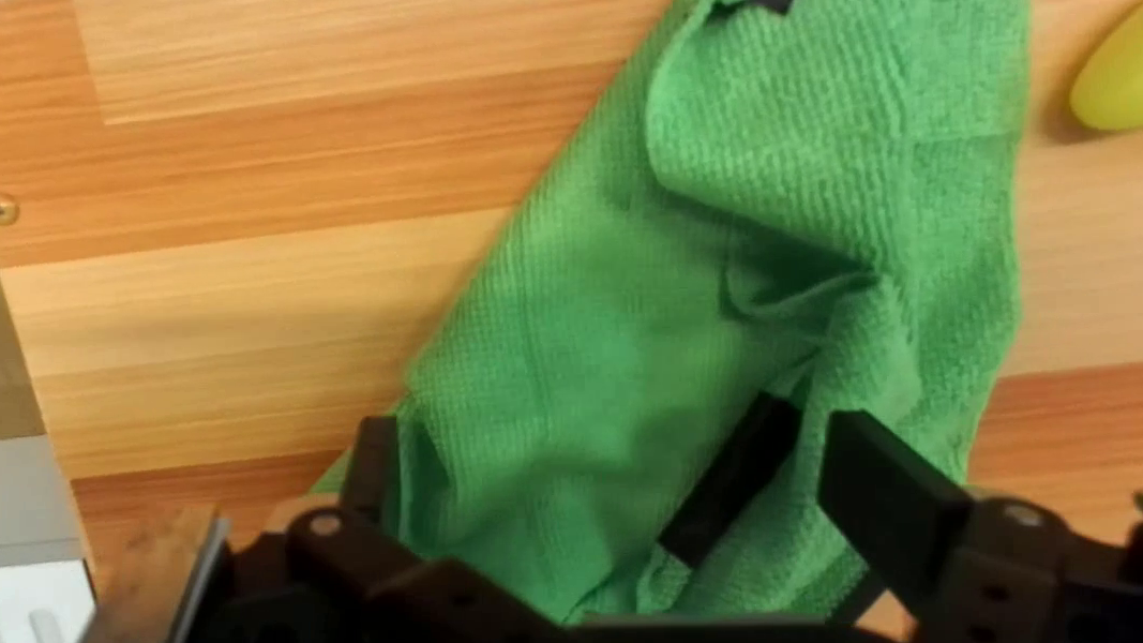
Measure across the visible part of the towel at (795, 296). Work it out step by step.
Real span ≈ 13.3 cm
Edge pixels: (463, 293), (1017, 299)
Span in pixels = √((1017 − 463)² + (299 − 293)²) = 554 px
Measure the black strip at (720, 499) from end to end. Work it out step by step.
Real span ≈ 4.9 cm
Edge pixels: (679, 559), (789, 402)
Span in pixels = √((789 − 679)² + (559 − 402)²) = 192 px
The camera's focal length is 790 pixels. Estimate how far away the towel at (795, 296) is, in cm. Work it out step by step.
Depth = focal length × real span ÷ span in pixels = 790 × 13.3 ÷ 554 = 19.0 cm
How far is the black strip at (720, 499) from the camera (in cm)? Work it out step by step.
Depth = focal length × real span ÷ span in pixels = 790 × 4.9 ÷ 192 = 20.2 cm
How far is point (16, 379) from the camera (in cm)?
31.8
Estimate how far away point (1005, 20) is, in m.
0.173
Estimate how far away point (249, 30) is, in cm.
18.3
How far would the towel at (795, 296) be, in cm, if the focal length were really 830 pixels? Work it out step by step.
Depth = focal length × real span ÷ span in pixels = 830 × 13.3 ÷ 554 = 19.9 cm
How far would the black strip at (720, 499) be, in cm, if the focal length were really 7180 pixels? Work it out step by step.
Depth = focal length × real span ÷ span in pixels = 7180 × 4.9 ÷ 192 = 183.2 cm
